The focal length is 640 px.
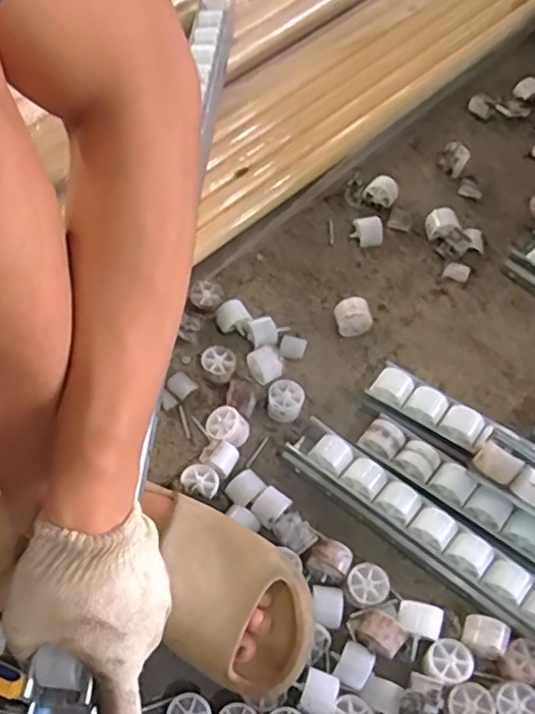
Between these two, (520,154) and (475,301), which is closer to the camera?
(475,301)

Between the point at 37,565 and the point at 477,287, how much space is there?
1.912 feet

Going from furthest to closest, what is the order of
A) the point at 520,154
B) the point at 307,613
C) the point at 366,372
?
the point at 520,154 > the point at 366,372 > the point at 307,613

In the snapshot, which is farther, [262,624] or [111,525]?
[262,624]

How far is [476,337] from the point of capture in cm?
72.2

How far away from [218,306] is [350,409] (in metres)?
0.176

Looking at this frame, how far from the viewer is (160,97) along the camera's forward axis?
312 mm

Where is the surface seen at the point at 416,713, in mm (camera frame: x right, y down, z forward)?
(116, 277, 471)

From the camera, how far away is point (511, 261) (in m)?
0.747

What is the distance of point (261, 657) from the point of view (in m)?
0.452

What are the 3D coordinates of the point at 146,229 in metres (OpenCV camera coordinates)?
(-0.060, -0.060, 0.318)

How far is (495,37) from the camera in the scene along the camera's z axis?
0.998 meters

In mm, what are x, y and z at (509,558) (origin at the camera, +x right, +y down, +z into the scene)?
(202, 172, 539)

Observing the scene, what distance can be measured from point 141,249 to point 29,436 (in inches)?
4.86

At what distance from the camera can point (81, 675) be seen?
1.136ft

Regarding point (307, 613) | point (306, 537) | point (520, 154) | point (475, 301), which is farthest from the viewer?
point (520, 154)

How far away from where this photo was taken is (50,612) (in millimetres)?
332

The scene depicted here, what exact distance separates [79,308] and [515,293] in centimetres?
56.4

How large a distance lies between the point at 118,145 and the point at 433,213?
0.548 m

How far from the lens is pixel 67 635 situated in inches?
13.14

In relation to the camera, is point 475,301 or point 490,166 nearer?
point 475,301

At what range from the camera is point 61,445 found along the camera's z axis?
1.089ft

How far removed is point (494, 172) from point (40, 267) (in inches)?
28.52
